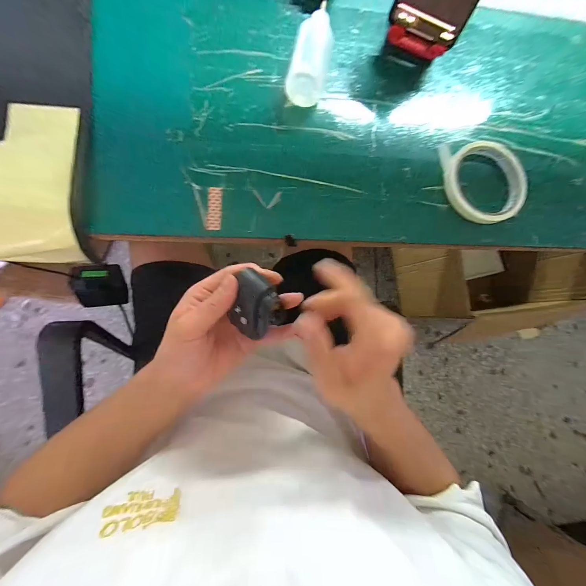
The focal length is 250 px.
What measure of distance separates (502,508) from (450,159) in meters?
1.388

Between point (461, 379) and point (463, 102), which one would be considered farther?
point (461, 379)

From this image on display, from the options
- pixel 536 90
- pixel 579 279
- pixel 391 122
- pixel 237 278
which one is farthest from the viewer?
pixel 579 279

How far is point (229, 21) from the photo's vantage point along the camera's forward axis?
27.5cm

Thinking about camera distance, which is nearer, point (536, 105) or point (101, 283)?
point (536, 105)

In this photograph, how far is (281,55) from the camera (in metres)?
0.278

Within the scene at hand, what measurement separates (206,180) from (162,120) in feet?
0.240

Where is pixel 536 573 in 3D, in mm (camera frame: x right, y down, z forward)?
(777, 894, 804)

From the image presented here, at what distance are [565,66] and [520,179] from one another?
0.181 m

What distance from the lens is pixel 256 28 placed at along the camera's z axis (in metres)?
0.279

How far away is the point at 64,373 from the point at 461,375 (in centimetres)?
128.7

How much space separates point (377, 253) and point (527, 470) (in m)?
1.120

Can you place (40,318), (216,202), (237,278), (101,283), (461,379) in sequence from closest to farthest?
(237,278) < (216,202) < (101,283) < (40,318) < (461,379)

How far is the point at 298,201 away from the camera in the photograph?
27.3 cm

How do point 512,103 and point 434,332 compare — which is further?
point 434,332

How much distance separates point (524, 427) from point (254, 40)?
5.146ft

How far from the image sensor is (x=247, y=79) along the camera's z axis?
0.882ft

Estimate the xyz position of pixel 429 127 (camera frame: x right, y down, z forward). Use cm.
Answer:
(15.8, -19.2, 29.3)

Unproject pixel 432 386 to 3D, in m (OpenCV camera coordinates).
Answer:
(0.578, 0.388, 1.043)

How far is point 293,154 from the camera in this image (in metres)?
0.272

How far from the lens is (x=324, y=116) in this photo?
278mm

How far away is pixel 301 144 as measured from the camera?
0.897ft

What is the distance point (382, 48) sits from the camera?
0.293 meters
